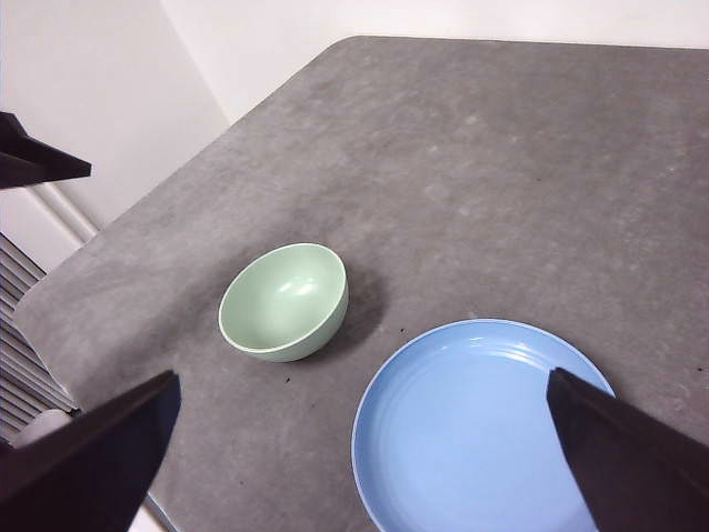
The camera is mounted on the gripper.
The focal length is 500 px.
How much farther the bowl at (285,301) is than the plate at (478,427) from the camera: 16.3 cm.
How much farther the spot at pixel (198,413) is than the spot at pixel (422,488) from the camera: 12.0 cm.
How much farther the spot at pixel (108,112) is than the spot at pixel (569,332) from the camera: 91.2 cm.
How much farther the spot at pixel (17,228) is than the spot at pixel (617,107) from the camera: 75.7 cm.
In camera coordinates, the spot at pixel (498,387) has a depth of 41.4 cm.
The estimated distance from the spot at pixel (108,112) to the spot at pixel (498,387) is 130.5 cm.
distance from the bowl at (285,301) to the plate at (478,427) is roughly 25.6 cm
